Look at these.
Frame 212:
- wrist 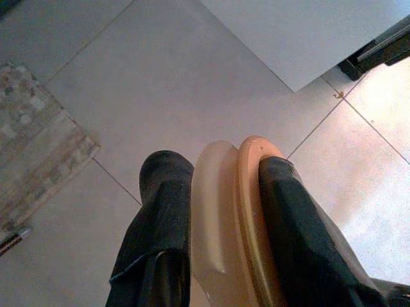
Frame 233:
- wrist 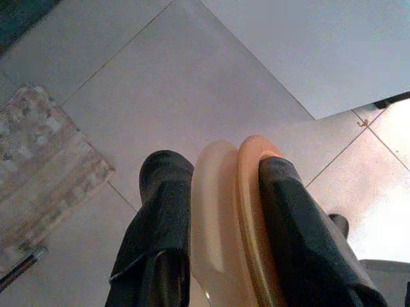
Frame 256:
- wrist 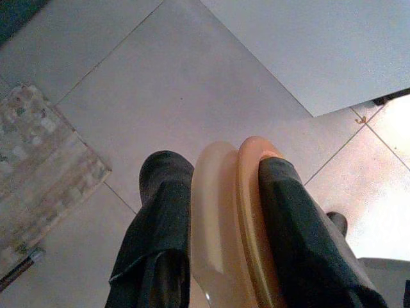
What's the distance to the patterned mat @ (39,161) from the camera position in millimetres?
639 millimeters
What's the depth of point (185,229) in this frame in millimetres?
62 millimeters
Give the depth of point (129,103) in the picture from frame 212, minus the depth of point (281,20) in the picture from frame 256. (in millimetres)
228 millimeters
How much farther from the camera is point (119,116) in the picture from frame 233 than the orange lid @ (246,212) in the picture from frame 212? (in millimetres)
584 millimeters
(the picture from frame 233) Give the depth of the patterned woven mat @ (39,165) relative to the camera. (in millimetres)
644 millimeters
